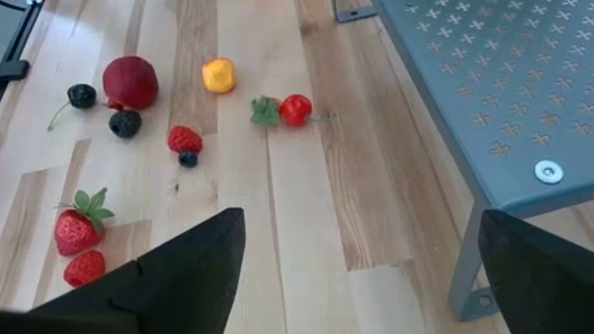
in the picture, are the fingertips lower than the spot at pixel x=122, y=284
Nope.

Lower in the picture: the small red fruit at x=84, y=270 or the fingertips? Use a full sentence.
The small red fruit at x=84, y=270 is lower in the picture.

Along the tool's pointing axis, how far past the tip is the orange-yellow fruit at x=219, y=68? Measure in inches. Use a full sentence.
For the fingertips to be even with the orange-yellow fruit at x=219, y=68, the arm must advance 11.4 in.

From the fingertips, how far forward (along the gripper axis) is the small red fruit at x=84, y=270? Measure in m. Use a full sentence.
Moving straight along its axis, the tool tip reaches the level of the small red fruit at x=84, y=270 after 0.143 m.

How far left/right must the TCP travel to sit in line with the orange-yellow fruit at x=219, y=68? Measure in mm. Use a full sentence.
With respect to the gripper tips, the lateral displacement of the orange-yellow fruit at x=219, y=68 is 106 mm to the left.

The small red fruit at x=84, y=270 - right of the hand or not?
nope

